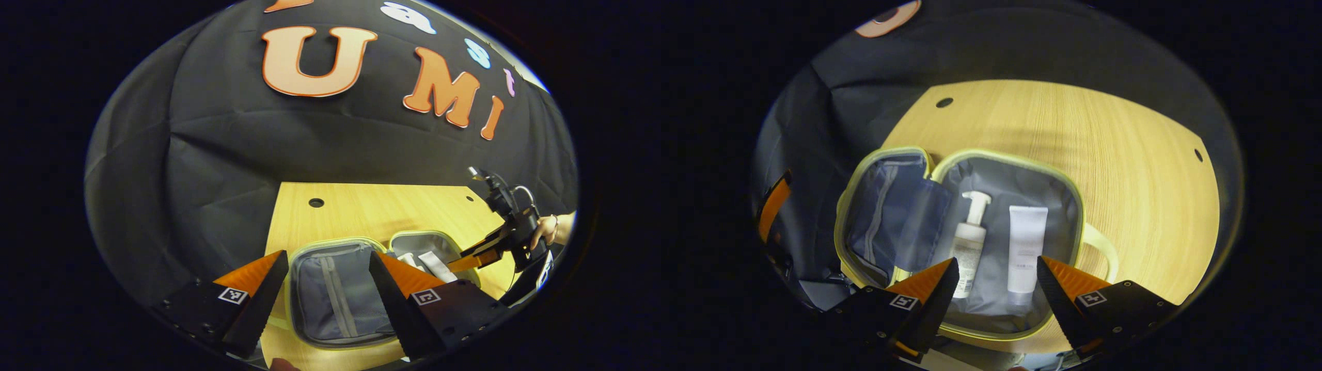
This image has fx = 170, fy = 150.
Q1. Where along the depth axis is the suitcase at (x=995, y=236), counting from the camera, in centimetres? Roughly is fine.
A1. Approximately 24 centimeters.

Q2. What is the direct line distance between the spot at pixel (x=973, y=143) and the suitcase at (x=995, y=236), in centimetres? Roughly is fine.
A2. Approximately 22 centimeters.

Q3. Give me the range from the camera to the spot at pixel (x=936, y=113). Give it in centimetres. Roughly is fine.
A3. Approximately 40 centimeters.

